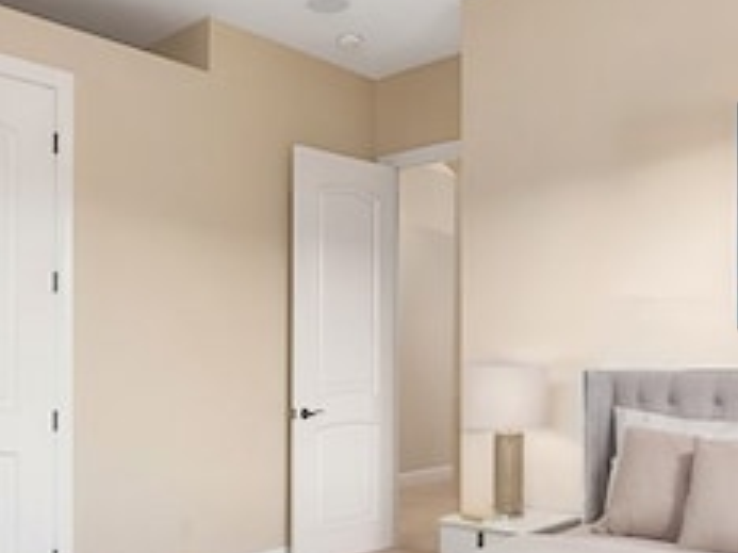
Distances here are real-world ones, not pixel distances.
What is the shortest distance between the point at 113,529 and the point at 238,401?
927 mm

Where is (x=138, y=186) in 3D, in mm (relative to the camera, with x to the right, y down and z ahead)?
(-1093, -404, 4004)

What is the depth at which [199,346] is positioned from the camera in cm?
422

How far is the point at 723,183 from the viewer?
335 cm

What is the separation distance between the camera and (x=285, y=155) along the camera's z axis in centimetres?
472

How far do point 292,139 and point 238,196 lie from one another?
53cm

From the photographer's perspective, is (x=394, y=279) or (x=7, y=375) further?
(x=394, y=279)

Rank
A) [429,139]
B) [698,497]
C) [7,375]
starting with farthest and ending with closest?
[429,139], [7,375], [698,497]

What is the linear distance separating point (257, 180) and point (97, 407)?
4.87 feet

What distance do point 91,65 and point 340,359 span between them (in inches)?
80.8

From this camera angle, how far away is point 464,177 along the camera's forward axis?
408 cm

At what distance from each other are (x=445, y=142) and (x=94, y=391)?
245 centimetres

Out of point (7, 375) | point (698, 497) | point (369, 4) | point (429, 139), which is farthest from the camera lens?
point (429, 139)

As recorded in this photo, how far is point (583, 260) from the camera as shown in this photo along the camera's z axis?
3.70m

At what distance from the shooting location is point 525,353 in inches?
152

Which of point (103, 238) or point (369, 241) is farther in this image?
point (369, 241)

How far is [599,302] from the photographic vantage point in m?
3.64

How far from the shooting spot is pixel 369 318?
5.08m

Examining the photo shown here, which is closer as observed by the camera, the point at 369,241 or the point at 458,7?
the point at 458,7

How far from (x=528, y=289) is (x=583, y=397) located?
550 millimetres

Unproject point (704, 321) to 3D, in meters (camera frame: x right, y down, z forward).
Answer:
(1.25, 0.19, 3.35)

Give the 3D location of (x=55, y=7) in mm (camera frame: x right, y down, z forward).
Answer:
(-1539, -1284, 4210)

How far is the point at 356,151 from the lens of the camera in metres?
5.18
